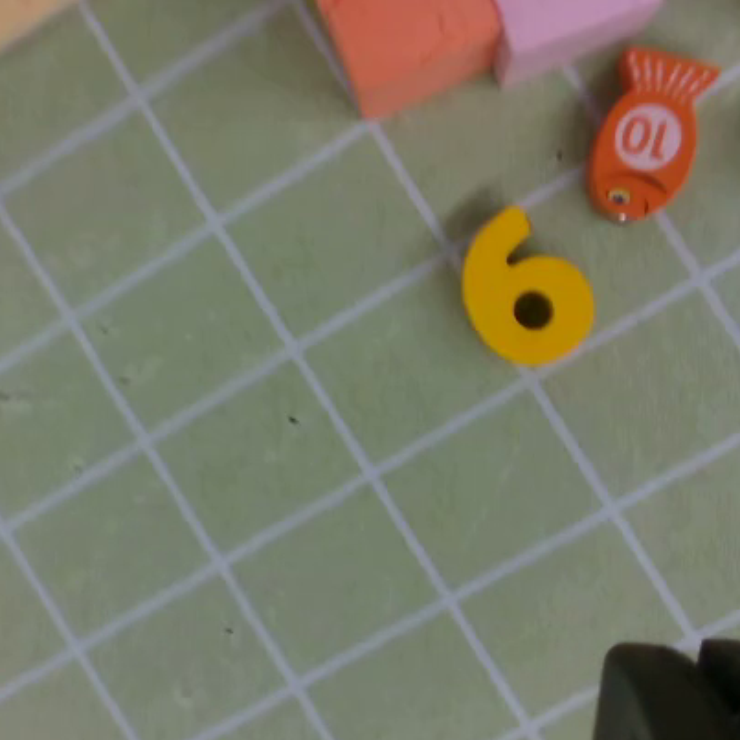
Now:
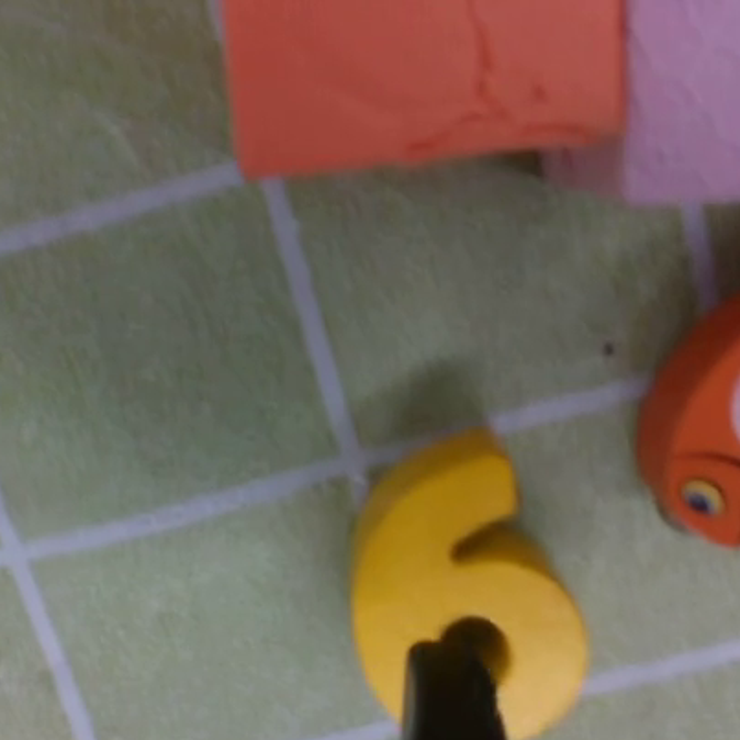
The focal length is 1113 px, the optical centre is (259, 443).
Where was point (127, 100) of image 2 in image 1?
[300, 113]
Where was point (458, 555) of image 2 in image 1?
[511, 261]
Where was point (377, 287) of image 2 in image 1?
[437, 161]
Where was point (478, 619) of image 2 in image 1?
[530, 292]
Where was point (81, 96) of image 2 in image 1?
[279, 118]
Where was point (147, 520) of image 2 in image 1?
[357, 311]
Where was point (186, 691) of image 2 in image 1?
[401, 400]
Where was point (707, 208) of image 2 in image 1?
[578, 70]
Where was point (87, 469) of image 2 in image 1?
[321, 294]
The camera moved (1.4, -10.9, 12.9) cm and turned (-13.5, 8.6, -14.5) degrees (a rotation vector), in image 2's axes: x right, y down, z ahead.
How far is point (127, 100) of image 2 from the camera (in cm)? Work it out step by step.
In image 1: (300, 113)
Lens distortion: small
Corrected for the turn = (300, 113) rotated by (13.5, -8.6, 14.5) degrees = (255, -196)
Disparity in y = -196 − 100 = -296 px
Pixels from centre = -196 − 443 = -639 px
Depth = (focal length × move down − pixels from centre × move ahead) ÷ disparity = (1113 × (-10.9) − (-639) × 12.9) ÷ (-296) = (-12131.7 − (-8243.1)) ÷ (-296) = -3888.6 ÷ (-296) = 13.1 cm
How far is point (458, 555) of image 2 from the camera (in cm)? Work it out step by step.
In image 1: (511, 261)
Lens distortion: small
Corrected for the turn = (511, 261) rotated by (13.5, -8.6, 14.5) degrees = (424, 39)
Disparity in y = 39 − 555 = -516 px
Pixels from centre = 39 − 443 = -404 px
Depth = (focal length × move down − pixels from centre × move ahead) ÷ disparity = (1113 × (-10.9) − (-404) × 12.9) ÷ (-516) = (-12131.7 − (-5211.6)) ÷ (-516) = -6920.1 ÷ (-516) = 13.4 cm
